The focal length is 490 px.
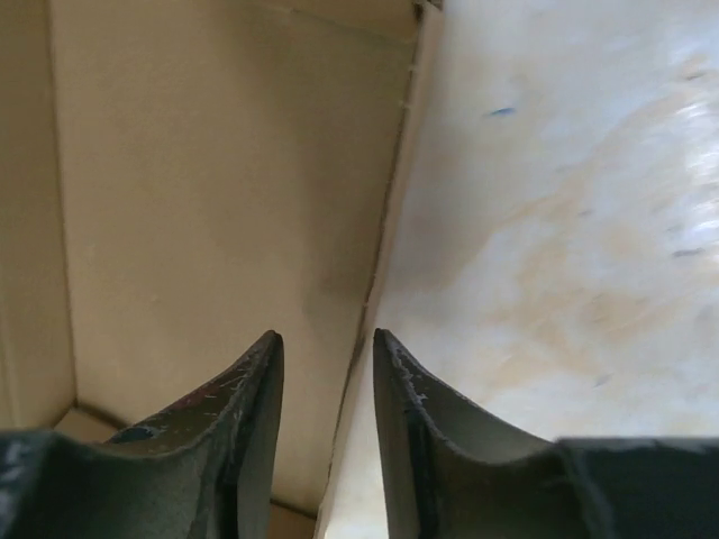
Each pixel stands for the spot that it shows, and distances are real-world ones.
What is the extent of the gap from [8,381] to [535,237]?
0.206 m

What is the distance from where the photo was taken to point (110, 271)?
0.623 feet

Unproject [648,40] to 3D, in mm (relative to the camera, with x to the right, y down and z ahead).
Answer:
(69, -54, 117)

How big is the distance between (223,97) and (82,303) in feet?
0.370

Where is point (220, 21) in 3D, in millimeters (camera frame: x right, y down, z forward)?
(-42, -74, 144)

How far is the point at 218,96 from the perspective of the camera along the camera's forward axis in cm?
15.2

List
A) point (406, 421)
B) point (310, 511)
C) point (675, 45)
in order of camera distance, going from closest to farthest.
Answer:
point (406, 421) → point (675, 45) → point (310, 511)

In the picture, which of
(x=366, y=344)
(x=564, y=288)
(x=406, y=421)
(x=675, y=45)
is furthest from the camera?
(x=366, y=344)

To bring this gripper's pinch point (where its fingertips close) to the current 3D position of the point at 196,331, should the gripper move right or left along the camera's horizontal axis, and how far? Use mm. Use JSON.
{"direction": "left", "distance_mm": 55}

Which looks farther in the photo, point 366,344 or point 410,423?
point 366,344

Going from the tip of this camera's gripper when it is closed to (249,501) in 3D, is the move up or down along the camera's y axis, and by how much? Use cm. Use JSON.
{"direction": "down", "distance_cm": 2.4}

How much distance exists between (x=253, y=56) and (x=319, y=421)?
131 mm

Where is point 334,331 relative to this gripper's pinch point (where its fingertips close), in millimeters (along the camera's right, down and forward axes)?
(0, 0, 22)

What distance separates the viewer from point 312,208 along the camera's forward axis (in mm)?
156

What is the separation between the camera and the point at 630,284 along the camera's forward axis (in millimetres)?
137

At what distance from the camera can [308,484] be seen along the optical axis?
19.9 cm

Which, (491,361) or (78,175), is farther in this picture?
(78,175)

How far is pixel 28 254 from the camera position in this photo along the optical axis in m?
0.182

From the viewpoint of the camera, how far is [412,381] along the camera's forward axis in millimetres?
101

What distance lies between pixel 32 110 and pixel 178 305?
86mm

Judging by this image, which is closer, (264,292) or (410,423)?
(410,423)

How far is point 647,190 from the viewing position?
128mm

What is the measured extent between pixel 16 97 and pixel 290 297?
4.56 inches

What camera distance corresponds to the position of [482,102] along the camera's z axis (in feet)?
0.434

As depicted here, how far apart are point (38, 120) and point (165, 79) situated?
54mm

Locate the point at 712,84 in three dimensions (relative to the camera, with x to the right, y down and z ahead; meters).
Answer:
(0.083, -0.044, 0.117)

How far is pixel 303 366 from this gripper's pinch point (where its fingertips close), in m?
0.037
